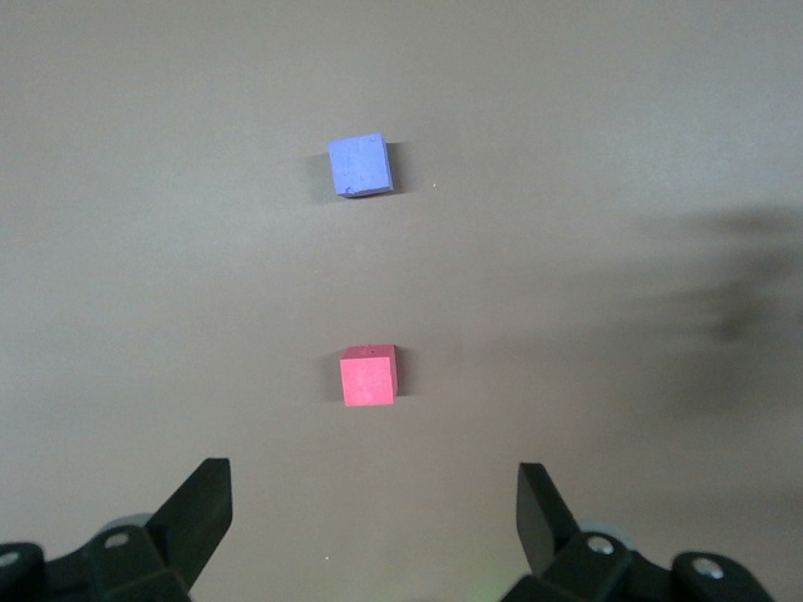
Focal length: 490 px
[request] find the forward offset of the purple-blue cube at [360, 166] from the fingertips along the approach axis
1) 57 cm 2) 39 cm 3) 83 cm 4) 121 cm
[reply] 2
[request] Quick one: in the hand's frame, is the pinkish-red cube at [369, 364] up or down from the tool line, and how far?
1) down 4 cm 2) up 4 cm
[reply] 1
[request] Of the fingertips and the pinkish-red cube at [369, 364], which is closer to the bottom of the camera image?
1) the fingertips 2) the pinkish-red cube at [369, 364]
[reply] 1
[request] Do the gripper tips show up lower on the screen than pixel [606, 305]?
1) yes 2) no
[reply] 1
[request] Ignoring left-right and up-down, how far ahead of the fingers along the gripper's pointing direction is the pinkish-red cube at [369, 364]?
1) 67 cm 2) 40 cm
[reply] 2
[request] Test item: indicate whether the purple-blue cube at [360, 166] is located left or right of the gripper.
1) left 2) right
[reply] 1
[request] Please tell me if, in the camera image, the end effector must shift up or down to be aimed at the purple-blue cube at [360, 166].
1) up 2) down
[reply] 1
